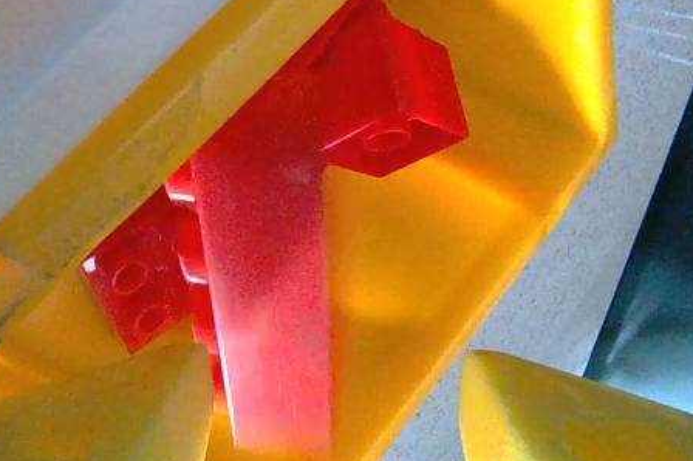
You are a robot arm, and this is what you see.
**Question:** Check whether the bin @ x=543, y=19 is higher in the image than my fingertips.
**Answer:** yes

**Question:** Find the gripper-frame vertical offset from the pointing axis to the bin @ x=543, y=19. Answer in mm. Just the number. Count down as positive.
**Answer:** -36

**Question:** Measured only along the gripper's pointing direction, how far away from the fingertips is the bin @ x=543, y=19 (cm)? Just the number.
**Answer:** 8.0

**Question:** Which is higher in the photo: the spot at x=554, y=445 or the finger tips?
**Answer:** the finger tips

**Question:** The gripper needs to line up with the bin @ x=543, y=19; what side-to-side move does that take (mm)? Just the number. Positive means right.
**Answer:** 51

